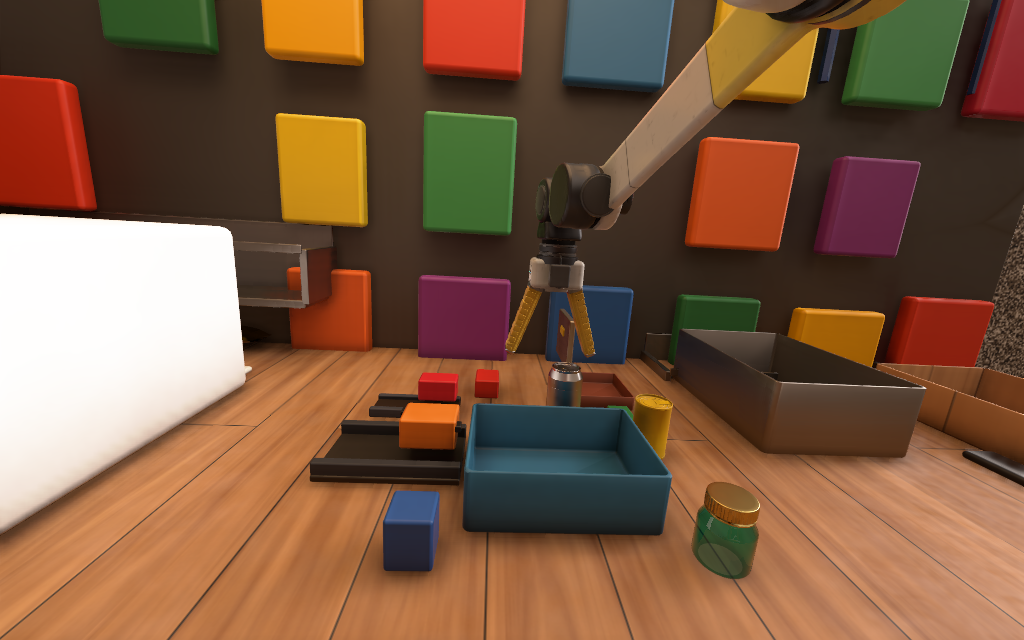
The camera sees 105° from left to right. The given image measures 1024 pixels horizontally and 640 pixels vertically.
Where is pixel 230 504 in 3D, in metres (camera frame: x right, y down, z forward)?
(-0.342, 0.224, 0.480)

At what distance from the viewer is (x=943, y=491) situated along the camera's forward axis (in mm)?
593

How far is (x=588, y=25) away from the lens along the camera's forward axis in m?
0.918

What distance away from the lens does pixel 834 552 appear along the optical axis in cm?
46.1

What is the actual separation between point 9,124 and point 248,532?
119.0 centimetres

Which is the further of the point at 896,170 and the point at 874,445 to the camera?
the point at 896,170

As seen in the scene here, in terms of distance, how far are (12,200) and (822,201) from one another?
2.038m

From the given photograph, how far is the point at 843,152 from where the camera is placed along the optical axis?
1.051 metres

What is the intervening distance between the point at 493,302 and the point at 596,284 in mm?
298

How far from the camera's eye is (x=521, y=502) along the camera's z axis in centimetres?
45.0

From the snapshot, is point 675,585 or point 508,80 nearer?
point 675,585

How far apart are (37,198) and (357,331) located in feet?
2.599

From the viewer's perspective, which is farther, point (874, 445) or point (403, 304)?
point (403, 304)

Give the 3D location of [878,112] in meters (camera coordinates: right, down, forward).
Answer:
(0.957, -0.542, 1.032)

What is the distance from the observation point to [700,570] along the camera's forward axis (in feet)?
1.392

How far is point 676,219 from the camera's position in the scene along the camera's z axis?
3.517 feet

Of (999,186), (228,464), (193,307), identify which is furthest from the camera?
(999,186)

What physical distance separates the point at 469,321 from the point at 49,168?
41.08 inches

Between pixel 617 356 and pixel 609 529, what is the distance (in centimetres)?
66.7

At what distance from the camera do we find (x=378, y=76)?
96.6cm

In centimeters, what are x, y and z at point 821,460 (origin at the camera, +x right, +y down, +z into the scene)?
(51.7, 23.5, 66.0)

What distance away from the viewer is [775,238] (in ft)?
3.377

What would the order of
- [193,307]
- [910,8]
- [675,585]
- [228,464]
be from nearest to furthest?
[675,585]
[228,464]
[193,307]
[910,8]
